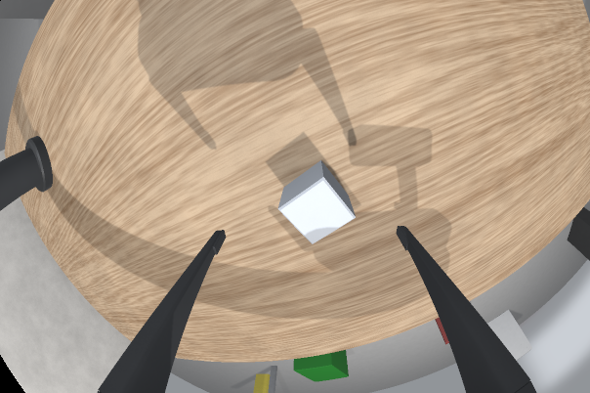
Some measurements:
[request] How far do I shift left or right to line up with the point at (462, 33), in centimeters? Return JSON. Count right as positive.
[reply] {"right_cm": 12.5}
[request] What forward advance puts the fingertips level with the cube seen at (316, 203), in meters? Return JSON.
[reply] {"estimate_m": 0.024}
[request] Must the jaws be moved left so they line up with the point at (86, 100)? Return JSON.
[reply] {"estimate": true}
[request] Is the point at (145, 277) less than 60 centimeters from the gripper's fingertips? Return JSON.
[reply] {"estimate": true}
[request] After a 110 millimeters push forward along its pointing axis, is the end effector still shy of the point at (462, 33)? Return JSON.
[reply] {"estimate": false}
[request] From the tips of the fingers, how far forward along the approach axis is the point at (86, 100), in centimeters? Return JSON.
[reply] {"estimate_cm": 6.4}
